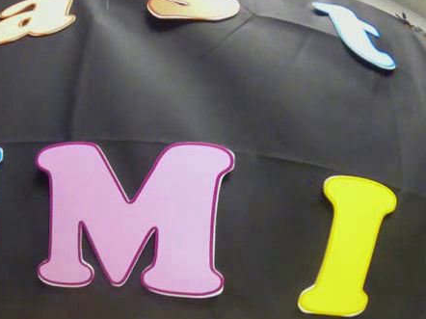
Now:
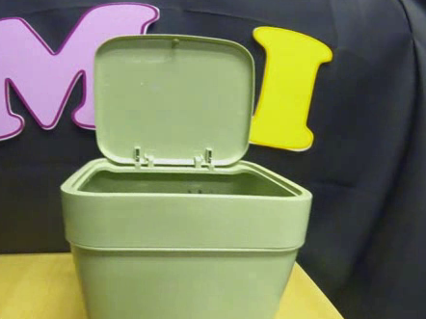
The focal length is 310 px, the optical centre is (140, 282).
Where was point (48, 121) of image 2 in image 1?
[117, 278]
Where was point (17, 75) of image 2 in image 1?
[91, 219]
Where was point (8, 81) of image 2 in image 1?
[81, 224]
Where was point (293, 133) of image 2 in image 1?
[349, 298]
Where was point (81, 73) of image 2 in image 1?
[154, 230]
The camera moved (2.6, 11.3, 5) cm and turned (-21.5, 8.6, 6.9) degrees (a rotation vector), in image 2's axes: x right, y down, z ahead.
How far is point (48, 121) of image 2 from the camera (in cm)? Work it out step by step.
Same point in image 1: (117, 278)
Lens distortion: too large to triangulate
Depth by eye ≈ 46.3 cm
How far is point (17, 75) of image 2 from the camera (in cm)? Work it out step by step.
Same point in image 1: (91, 219)
Lens distortion: too large to triangulate
Depth by eye ≈ 38.7 cm
